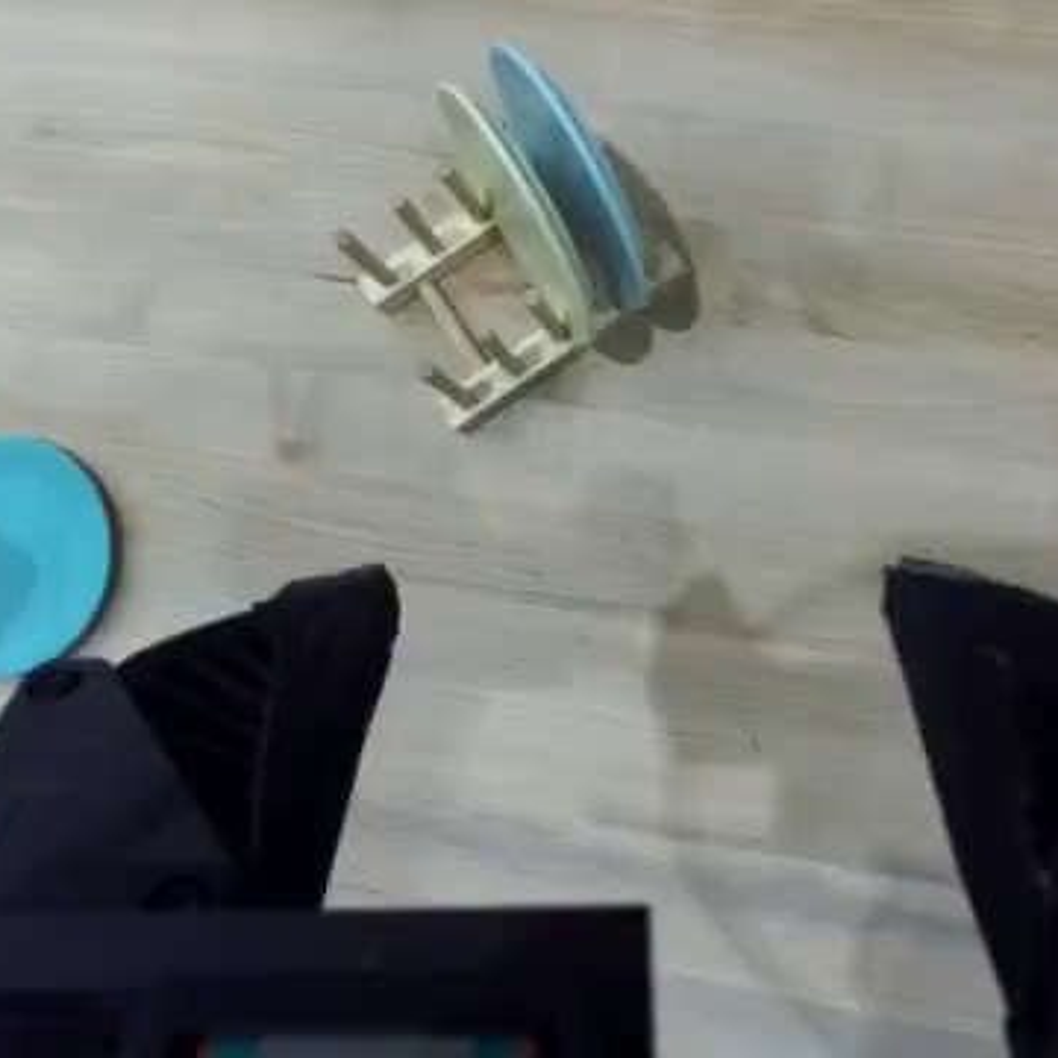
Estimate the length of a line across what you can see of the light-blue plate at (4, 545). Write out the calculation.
True span ≈ 11.4 cm
Edge pixels: (0, 439), (0, 677)
Span in the image = 677 - 439 = 238 px
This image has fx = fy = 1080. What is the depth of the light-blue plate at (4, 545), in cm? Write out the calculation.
Depth = focal length × true span / span in the image = 1080 × 11.4 / 238 = 51.7 cm
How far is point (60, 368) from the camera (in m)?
0.52
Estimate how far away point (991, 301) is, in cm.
46.5
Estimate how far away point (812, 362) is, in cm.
47.3
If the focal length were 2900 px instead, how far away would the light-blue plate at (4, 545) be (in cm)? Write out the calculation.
Depth = focal length × true span / span in the image = 2900 × 11.4 / 238 = 138.9 cm
